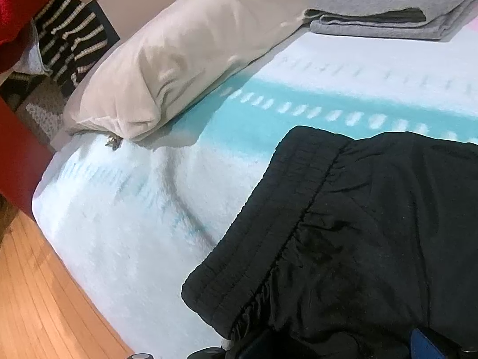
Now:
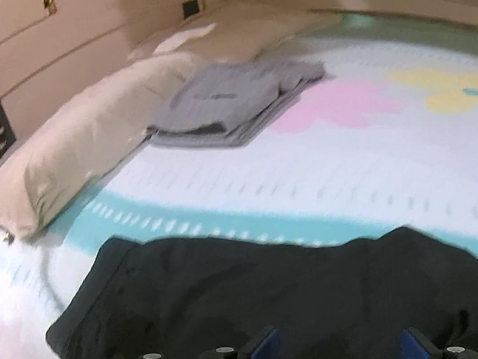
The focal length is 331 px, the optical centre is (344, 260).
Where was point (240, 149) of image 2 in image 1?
[441, 44]
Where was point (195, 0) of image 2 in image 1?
out of view
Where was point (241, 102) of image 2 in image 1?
out of view
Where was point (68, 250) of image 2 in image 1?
[206, 150]
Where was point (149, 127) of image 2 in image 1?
[310, 11]
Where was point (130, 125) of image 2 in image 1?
[282, 9]
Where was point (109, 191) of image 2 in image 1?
[262, 79]
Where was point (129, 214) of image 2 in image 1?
[301, 105]
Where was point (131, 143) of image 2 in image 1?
[285, 28]
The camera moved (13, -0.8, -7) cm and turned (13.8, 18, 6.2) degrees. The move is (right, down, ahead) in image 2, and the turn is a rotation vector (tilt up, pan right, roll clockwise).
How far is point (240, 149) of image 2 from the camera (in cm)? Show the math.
Match in image 1: (441, 44)
Lens distortion: too large to triangulate
Estimated depth ≈ 43.7 cm
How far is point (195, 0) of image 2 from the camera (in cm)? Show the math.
Match in image 1: out of view, so can't triangulate
Estimated depth ≈ 78.7 cm
